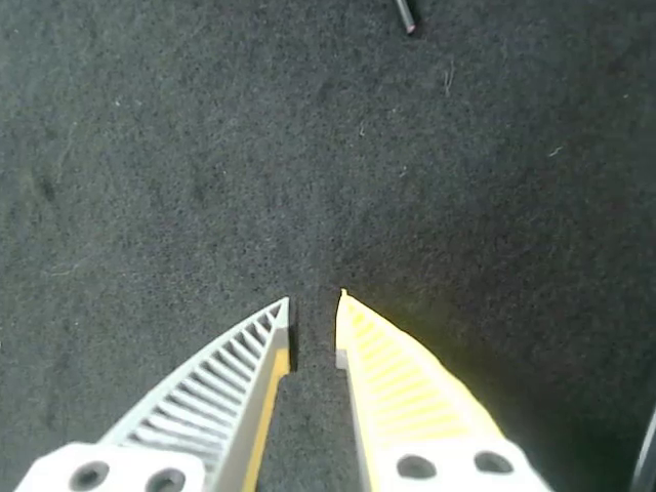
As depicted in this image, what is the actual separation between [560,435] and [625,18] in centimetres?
10.5

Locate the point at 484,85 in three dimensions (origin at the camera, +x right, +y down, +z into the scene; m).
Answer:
(0.045, -0.041, 0.125)

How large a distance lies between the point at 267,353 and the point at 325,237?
0.04 metres

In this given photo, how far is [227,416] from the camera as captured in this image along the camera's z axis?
0.282 ft

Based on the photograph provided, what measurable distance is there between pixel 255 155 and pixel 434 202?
56 millimetres

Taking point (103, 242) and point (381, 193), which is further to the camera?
point (103, 242)

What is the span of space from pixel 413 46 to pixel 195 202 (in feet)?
0.27

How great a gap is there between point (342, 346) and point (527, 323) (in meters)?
0.05

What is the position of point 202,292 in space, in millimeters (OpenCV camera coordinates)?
(-37, 17, 151)

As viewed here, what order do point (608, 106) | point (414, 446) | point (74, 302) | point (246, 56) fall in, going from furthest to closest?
1. point (74, 302)
2. point (246, 56)
3. point (608, 106)
4. point (414, 446)

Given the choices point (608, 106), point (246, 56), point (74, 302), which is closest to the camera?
point (608, 106)

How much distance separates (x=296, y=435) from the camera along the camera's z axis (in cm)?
14.0

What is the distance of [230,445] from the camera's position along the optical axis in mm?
79

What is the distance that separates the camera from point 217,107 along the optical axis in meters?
0.15

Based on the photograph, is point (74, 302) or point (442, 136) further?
point (74, 302)

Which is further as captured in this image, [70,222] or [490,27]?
[70,222]

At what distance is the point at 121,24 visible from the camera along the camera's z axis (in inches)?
6.34

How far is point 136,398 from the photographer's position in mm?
158

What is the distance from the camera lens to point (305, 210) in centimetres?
14.0

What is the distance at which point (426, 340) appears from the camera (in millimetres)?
129

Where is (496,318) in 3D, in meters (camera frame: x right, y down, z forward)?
(0.047, 0.021, 0.123)

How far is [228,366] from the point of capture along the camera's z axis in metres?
0.10

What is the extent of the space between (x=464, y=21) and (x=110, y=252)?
133 mm
